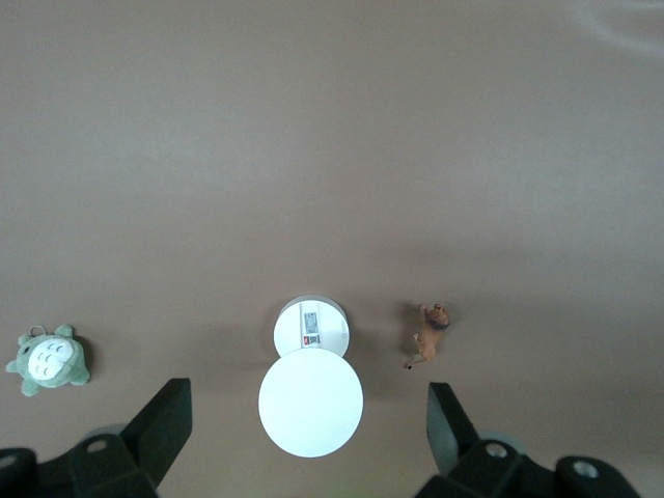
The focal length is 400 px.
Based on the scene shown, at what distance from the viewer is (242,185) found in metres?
0.62

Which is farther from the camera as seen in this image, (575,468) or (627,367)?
(627,367)

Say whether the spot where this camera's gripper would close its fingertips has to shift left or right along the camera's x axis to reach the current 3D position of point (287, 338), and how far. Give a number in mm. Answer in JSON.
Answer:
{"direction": "left", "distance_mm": 63}

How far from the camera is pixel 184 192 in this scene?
62.1cm

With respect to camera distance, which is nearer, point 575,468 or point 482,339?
point 575,468

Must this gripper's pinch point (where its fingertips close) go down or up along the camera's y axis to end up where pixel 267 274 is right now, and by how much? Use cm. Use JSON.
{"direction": "up", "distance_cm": 2.9}

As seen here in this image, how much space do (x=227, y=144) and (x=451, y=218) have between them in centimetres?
36.8

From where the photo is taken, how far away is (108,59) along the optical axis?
1.928 ft

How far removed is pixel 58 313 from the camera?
2.105 feet

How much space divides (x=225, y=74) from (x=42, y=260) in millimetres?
410

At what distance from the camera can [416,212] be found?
2.096ft

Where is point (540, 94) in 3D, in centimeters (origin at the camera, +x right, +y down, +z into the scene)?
(31.7, -24.6, 61.8)

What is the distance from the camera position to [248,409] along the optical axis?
0.68 meters

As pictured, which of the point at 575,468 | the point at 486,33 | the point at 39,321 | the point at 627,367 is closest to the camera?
the point at 575,468

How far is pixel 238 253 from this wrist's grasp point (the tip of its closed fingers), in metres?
0.50

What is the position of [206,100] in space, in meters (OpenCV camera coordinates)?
(-0.193, -0.231, 0.602)

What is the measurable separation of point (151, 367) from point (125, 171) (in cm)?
31.9

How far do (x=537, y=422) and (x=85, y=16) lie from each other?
97.2 centimetres

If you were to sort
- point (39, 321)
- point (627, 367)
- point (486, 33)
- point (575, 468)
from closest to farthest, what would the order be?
point (575, 468) → point (486, 33) → point (39, 321) → point (627, 367)

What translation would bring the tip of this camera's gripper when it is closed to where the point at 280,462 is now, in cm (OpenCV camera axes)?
(-8.4, 30.1, 53.1)

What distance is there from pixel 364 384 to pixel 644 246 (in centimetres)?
52.0

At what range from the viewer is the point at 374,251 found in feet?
2.12

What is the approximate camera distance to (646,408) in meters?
0.71

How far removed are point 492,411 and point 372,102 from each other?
556mm

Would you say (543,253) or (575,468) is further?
(543,253)

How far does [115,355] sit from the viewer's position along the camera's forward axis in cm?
65.6

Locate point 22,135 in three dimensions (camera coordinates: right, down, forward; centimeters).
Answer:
(-47.0, -17.7, 59.9)
